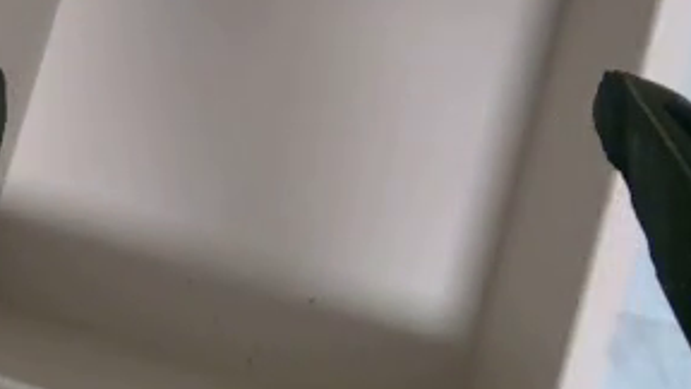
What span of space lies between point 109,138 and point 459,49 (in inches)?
9.21

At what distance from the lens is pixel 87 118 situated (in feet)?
1.616

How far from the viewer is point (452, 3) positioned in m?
0.507

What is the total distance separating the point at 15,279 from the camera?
1.626 feet

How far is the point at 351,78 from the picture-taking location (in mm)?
508

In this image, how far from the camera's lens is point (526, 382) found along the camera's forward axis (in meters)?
0.437

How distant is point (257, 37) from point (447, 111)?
5.17 inches

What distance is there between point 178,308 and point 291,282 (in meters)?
0.075

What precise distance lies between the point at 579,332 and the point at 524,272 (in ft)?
0.286

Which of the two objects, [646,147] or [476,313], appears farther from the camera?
[476,313]

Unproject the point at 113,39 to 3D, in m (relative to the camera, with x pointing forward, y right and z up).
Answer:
(0.488, -0.150, 0.100)

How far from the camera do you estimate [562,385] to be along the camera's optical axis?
15.54 inches

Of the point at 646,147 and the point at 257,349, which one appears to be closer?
the point at 646,147

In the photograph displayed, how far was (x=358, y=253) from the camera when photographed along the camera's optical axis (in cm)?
51.9

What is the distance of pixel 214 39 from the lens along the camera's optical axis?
49.7cm

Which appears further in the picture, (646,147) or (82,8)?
(82,8)

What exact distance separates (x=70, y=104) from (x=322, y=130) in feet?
0.540

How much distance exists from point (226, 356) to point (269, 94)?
0.172 metres

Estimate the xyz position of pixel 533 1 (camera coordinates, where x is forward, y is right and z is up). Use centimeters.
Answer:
(51.1, 12.0, 12.5)

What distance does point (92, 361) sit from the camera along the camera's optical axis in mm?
437

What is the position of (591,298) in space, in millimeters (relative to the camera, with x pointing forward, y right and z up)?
(393, 114, -48)
